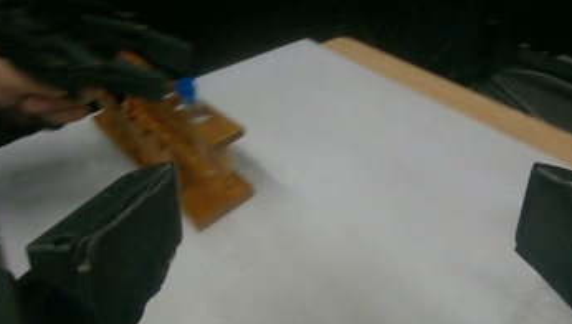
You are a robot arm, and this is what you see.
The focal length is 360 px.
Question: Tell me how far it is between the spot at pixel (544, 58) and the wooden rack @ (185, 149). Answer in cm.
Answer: 214.5

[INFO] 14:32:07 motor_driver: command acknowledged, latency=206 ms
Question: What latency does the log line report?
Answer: 206 ms

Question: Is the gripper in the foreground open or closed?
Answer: The gripper is open, with its two jaws well apart.

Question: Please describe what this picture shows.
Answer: A blurry view past two dark gripper jaws shows a white tabletop with a wooden rack holding a clear tube with a blue cap, while a hand and another dark device are at the upper left.

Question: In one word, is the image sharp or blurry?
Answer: Blurry

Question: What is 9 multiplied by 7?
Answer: Nine multiplied by seven is 63.

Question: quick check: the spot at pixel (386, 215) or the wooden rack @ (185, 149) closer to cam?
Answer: spot at pixel (386, 215)

